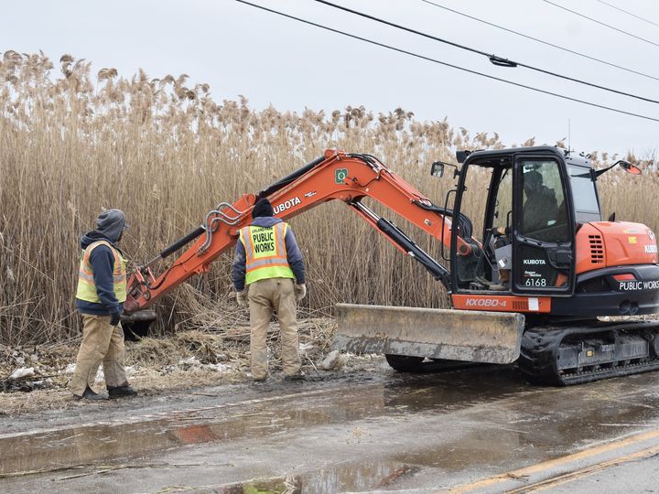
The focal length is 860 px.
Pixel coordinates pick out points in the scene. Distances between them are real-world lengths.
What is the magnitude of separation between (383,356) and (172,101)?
17.4 ft

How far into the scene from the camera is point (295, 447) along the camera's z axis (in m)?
5.92

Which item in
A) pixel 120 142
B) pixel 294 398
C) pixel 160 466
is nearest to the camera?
pixel 160 466

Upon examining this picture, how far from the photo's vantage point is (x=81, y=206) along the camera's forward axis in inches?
417

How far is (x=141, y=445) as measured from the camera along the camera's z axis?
6.02 meters

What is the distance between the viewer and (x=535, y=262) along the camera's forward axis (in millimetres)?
8802

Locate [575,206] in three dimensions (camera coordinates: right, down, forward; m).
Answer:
(2.50, -0.41, 8.78)

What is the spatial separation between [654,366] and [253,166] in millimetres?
6209

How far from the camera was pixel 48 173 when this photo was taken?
10340 mm

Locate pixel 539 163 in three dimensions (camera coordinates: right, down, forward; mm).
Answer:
(2184, -871, 8958)

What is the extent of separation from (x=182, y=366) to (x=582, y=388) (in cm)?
429

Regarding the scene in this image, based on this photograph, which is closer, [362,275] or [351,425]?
[351,425]

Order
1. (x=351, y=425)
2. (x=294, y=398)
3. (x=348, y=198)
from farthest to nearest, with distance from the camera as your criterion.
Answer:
1. (x=348, y=198)
2. (x=294, y=398)
3. (x=351, y=425)

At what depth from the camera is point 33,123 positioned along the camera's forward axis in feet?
35.4

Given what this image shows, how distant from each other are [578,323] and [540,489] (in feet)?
15.1

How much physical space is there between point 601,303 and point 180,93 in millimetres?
7408

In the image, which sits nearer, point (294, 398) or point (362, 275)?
point (294, 398)

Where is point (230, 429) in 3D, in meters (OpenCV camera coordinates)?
(-0.76, 1.39, 6.57)

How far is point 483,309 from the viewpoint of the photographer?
29.7 ft

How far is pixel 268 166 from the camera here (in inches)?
511

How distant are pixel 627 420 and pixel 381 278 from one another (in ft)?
19.0

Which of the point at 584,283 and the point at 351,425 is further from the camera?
the point at 584,283

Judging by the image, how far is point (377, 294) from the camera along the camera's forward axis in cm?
1235
